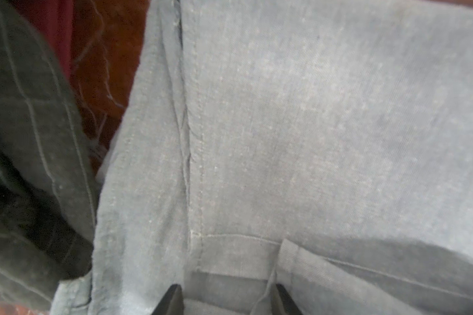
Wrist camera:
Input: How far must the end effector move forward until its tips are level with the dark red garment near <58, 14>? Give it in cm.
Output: 5.0 centimetres ahead.
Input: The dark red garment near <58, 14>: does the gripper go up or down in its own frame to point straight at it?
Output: Move the gripper up.
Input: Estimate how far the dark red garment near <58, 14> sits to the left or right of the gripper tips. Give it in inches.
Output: That's 2.7 inches left.
